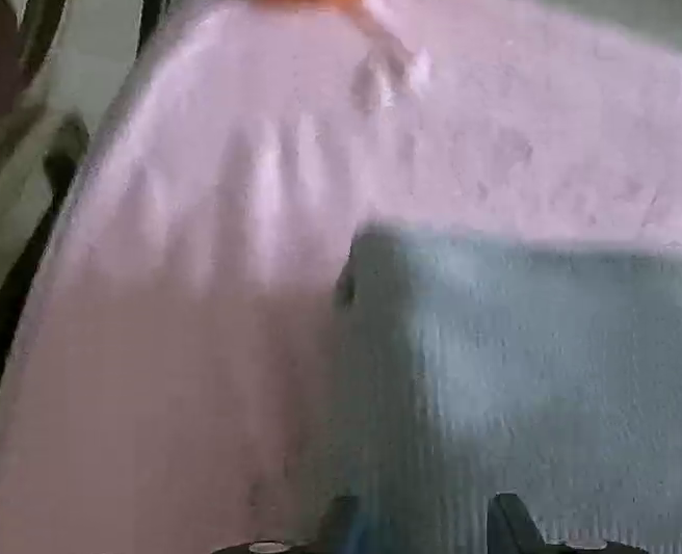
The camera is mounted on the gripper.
[request] Checking: how far is the spot at [151, 83] from my camera right now?
[reply] The spot at [151, 83] is at a depth of 355mm.
[request] distance from camera to the spot at [466, 485]?
[reply] The range from the camera to the spot at [466, 485] is 157mm.
[request] Distance from camera: which is greater, the spot at [377, 396] or the spot at [42, 186]?
[reply] Of the spot at [377, 396] and the spot at [42, 186], the more distant from the viewpoint is the spot at [42, 186].
[request] Depth of the spot at [67, 271] from the viewer?
[reply] The spot at [67, 271] has a depth from the camera of 269mm.
[request] Find the distance between the spot at [130, 241] and the camera.
[reply] In this image, the depth of the spot at [130, 241] is roughly 286mm.
[request] the camera and the spot at [120, 8] less than 3000mm apart? Answer yes or no.
[reply] Yes
[request] Now find how far the spot at [151, 83] is from the spot at [42, 186].
[reply] The distance from the spot at [42, 186] to the spot at [151, 83] is 81mm.
